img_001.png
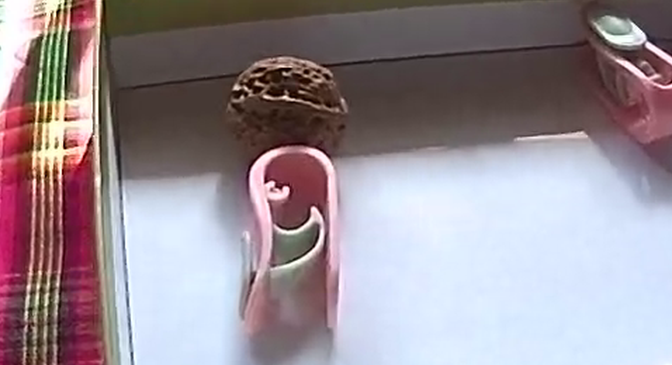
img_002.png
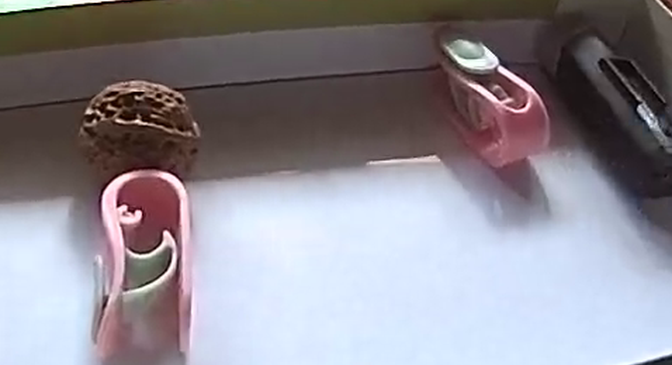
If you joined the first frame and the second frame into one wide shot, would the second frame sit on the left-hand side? No
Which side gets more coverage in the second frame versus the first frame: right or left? Right
